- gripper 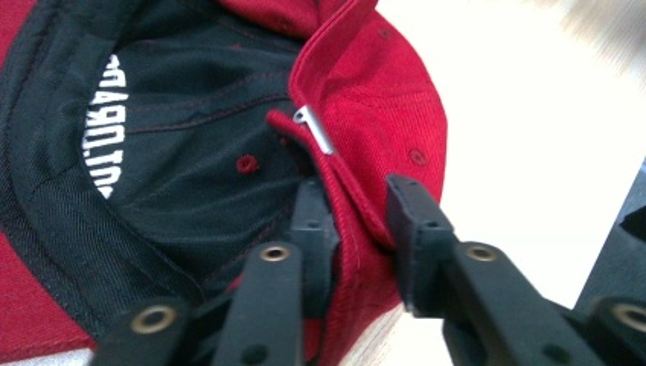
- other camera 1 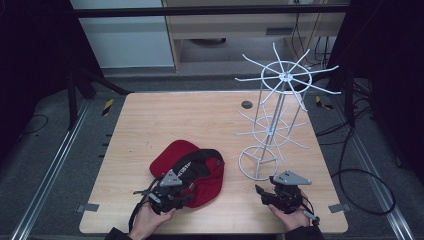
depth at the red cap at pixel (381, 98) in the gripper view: 0.14 m.
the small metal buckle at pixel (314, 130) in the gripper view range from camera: 0.09 m.
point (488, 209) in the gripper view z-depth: 0.16 m.
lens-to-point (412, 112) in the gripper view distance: 0.14 m.
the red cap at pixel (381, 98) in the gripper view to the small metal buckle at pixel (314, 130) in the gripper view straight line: 0.05 m.
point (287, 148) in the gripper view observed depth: 0.13 m.
